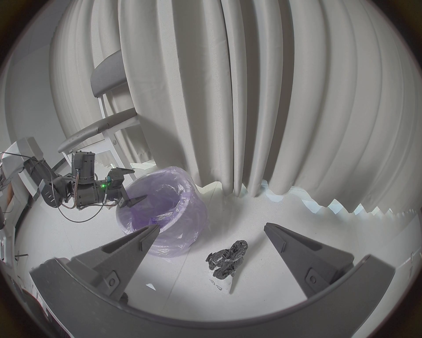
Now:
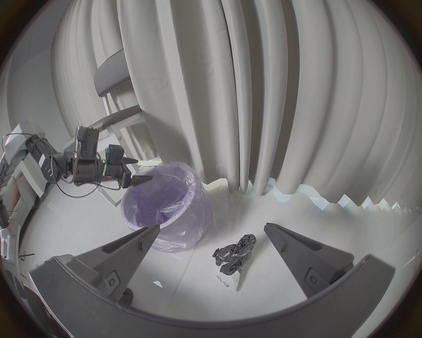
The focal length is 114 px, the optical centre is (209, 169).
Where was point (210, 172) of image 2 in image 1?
[204, 175]
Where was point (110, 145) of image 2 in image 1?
moved
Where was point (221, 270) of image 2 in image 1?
[214, 275]
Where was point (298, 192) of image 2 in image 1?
[290, 193]
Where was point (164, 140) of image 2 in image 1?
[159, 144]
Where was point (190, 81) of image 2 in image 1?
[186, 87]
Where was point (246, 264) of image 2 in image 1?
[238, 269]
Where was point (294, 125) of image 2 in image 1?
[287, 133]
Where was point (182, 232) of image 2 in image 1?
[179, 235]
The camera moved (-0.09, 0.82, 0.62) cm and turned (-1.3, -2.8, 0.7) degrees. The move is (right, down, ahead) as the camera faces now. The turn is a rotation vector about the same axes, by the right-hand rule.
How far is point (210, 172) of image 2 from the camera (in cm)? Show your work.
Same point in image 1: (204, 175)
Lens distortion: small
Corrected for the turn = (204, 175) rotated by (1.3, 2.8, -0.7) degrees = (210, 172)
Parallax in x = 210 - 210 = 0 px, too small to triangulate
Depth by eye ≈ 53.1 cm
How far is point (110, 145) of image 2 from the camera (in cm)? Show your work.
Same point in image 1: it moved, so can't triangulate
Depth by eye ≈ 21.2 cm
